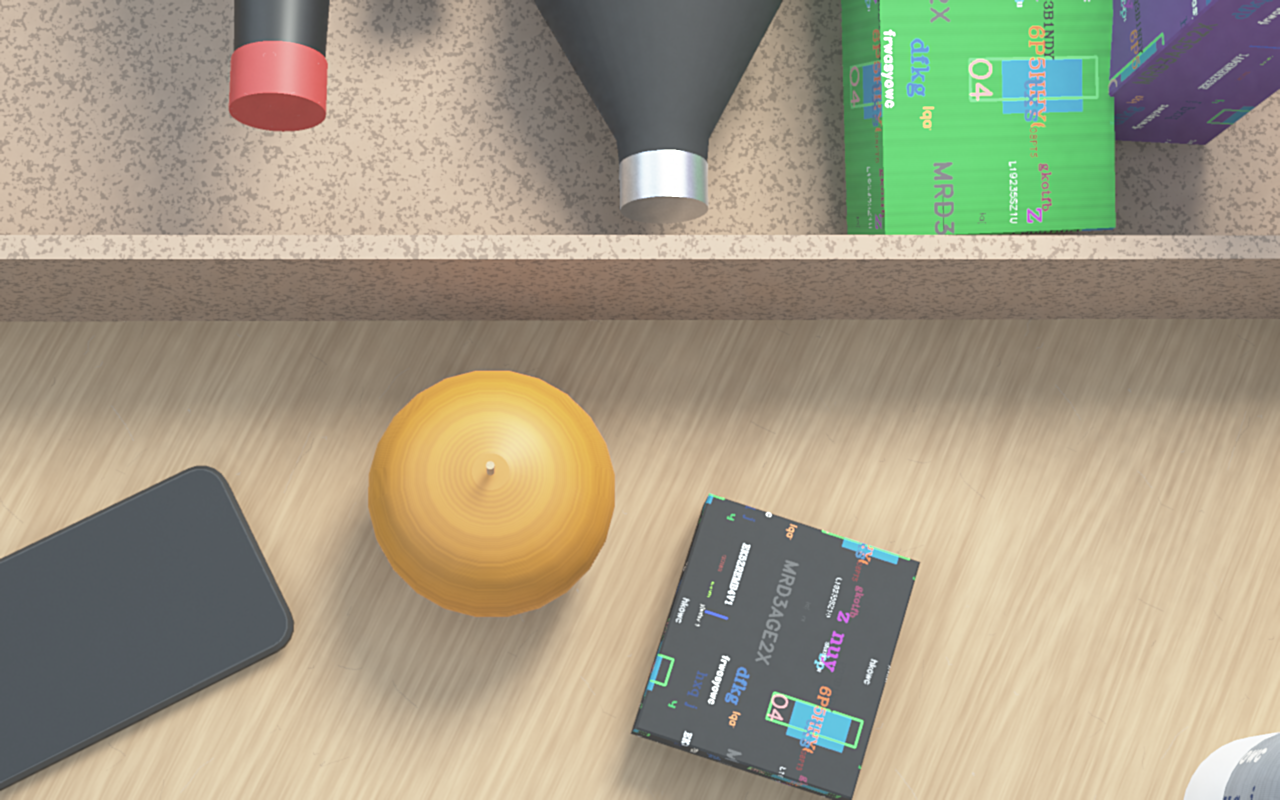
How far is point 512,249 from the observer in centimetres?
64.2

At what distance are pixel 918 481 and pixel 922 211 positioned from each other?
0.10 metres

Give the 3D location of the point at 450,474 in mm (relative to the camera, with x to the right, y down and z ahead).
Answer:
(-59, 23, 625)

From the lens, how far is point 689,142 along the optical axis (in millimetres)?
670

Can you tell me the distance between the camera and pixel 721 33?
667 mm

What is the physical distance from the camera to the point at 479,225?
718 mm

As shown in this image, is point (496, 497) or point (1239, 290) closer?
point (496, 497)

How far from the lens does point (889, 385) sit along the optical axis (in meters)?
0.72

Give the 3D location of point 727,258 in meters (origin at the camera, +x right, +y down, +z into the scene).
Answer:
(0.028, -0.046, 0.646)

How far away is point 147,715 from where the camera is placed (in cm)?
67.0

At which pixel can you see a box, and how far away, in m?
(776, 648), 0.666 m

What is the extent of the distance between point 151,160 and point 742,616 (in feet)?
0.88

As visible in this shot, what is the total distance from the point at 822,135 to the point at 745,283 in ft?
0.29

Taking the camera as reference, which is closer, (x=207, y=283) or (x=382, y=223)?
(x=207, y=283)

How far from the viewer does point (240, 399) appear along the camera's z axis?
0.70m

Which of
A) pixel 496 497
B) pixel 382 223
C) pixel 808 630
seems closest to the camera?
pixel 496 497

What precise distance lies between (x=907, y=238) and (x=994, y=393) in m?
0.09

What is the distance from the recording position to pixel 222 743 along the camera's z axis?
0.68 metres
